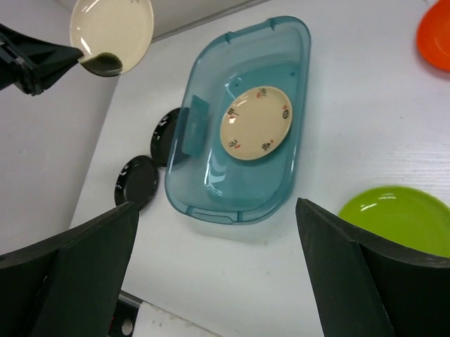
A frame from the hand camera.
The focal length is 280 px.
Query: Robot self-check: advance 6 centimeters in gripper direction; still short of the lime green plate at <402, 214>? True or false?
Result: True
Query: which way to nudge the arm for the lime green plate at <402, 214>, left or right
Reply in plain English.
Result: To center on the lime green plate at <402, 214>, the arm must translate right.
